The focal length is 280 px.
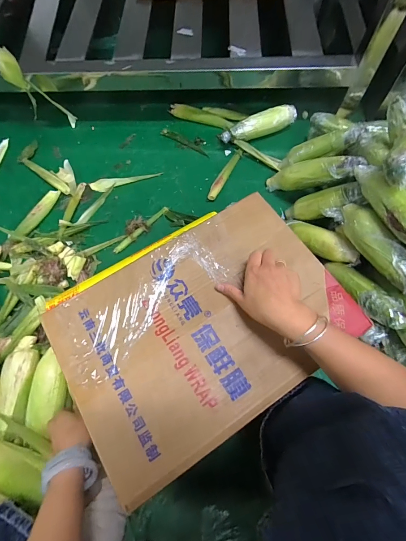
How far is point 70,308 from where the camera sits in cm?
44.2

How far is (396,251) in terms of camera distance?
478 mm

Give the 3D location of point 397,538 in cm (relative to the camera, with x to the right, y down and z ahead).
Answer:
(10.1, 13.9, 14.6)

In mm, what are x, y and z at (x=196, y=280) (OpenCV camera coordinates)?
(-11, 16, 462)

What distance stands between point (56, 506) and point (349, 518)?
32.4 centimetres

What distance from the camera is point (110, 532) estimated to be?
42.6 centimetres

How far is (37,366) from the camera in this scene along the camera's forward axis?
22.08 inches

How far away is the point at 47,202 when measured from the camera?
29.72 inches

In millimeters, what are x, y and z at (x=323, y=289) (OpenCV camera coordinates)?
(194, 31, 452)

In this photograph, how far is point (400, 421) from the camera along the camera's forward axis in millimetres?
190

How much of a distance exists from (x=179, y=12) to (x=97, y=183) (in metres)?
0.566

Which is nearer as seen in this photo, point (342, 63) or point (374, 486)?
point (374, 486)

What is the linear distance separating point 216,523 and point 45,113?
1.117 meters

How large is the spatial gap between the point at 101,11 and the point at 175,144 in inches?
17.91

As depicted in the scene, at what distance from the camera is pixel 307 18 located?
82.2 centimetres

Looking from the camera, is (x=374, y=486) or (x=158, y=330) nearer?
(x=374, y=486)

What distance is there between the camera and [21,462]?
18.25 inches

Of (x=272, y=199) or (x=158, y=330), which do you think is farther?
(x=272, y=199)

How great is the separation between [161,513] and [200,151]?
0.833 meters

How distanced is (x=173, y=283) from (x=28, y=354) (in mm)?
354

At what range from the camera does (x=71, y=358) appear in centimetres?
41.1

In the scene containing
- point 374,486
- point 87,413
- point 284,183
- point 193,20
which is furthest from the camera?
point 193,20

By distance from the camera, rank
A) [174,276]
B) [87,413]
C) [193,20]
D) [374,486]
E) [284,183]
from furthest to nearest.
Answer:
1. [193,20]
2. [284,183]
3. [174,276]
4. [87,413]
5. [374,486]
